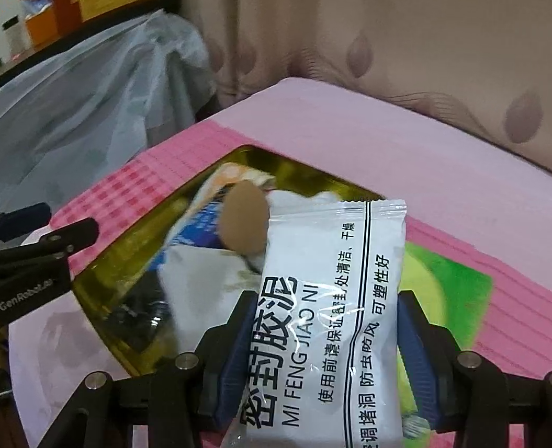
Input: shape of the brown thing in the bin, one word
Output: Rounded
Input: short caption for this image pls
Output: Gripper holding a printed packet above a bin
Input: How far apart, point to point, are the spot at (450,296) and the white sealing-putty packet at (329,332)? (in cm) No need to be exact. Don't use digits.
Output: eleven centimetres
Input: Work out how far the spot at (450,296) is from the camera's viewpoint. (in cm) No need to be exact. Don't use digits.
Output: eighteen centimetres
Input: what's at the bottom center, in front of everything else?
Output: It's a white packet with black Chinese text, labelled as sealing putty.
